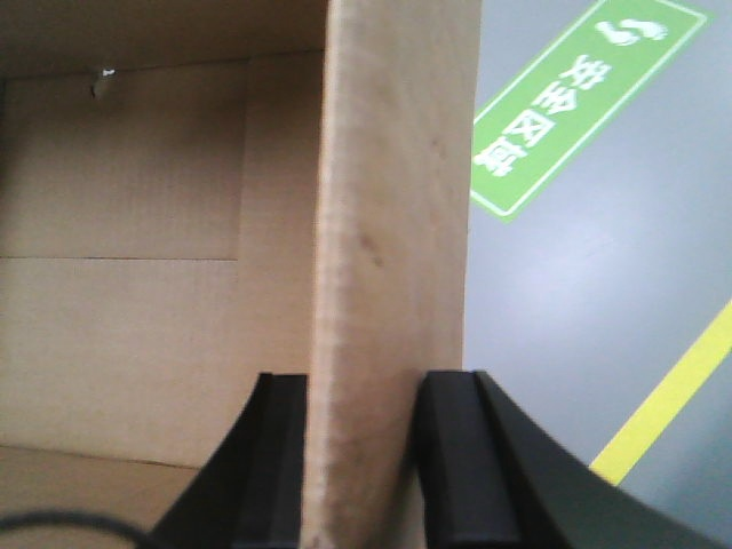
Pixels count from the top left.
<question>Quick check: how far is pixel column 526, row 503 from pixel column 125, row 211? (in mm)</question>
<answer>350</answer>
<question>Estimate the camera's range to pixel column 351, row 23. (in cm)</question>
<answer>8.6</answer>
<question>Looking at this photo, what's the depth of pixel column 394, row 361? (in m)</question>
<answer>0.096</answer>
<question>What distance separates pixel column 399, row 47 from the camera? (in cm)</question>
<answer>10.1</answer>
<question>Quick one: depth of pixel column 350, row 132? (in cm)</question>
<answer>8.3</answer>
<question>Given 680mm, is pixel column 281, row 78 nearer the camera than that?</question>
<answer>Yes</answer>
